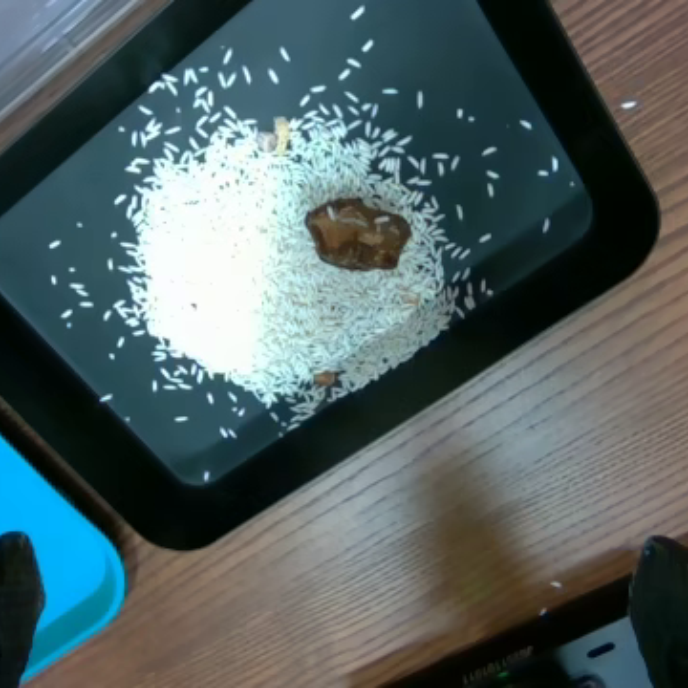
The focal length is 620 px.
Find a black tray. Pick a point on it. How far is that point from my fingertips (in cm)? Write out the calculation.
Where the fingertips would meet: at (331, 569), depth ≈ 9.5 cm
Black tray: at (188, 484), depth ≈ 33.2 cm
Ahead = object depth - fingertip depth = 33.2 - 9.5 = 23.7 cm
Right of the fingertips ≈ -7.8 cm
Down from the fingertips ≈ 4.2 cm
Total distance = √(ahead² + right² + down²) = √(23.7² + (-7.8)² + 4.2²) = 25.3 cm
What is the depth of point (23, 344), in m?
0.298
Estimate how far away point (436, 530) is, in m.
0.346
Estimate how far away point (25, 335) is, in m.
0.300
